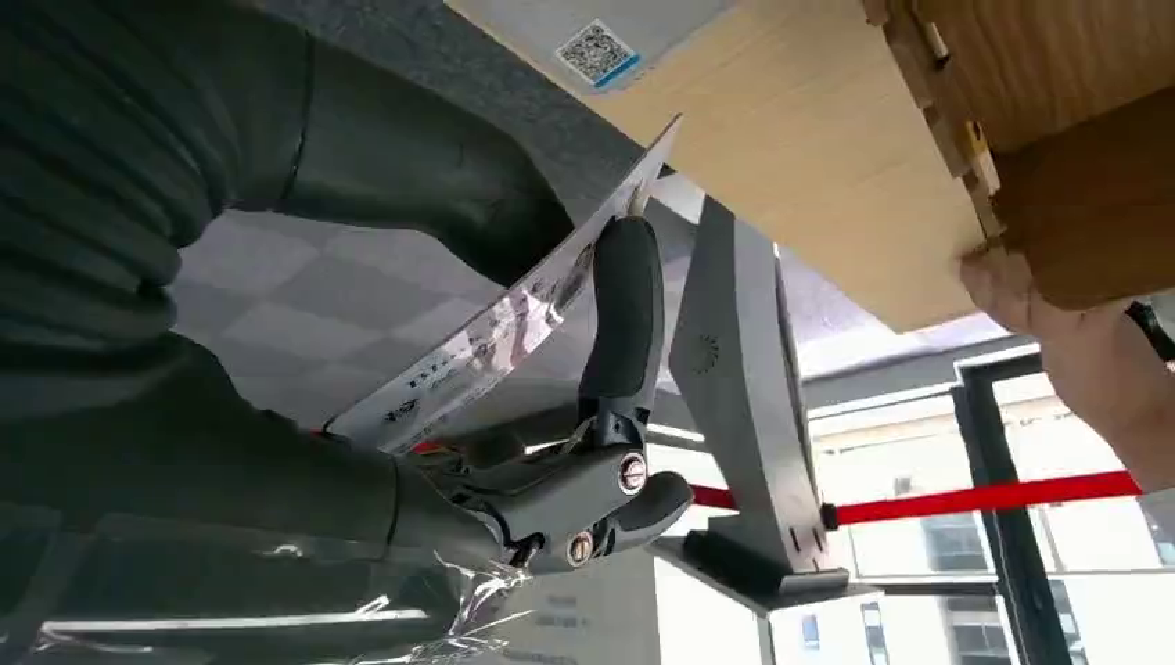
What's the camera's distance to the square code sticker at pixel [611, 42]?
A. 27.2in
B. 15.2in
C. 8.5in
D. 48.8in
C

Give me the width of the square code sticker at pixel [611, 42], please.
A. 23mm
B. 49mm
A

